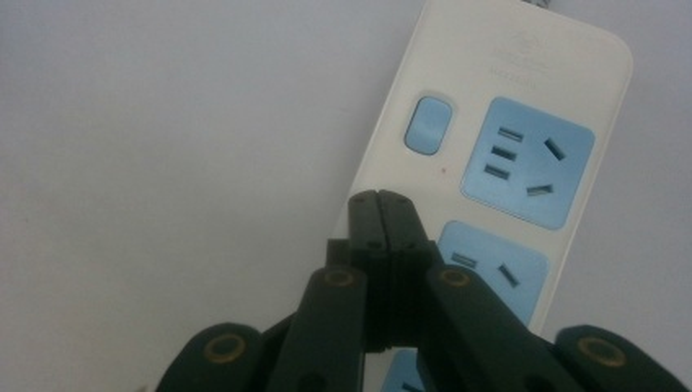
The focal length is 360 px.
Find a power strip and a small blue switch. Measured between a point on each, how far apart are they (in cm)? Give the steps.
Power strip: at (488, 142), depth ≈ 11.2 cm
Small blue switch: at (426, 131), depth ≈ 11.3 cm
Offset across the image ≈ 2.0 cm
Depth offset = 11.3 - 11.2 = 0.1 cm
Total distance = √(offset across the image² + depth offset²) = √(2.0² + 0.1²) = 2.0 cm
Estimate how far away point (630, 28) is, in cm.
14.3
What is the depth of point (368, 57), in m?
0.145
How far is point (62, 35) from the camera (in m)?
0.149
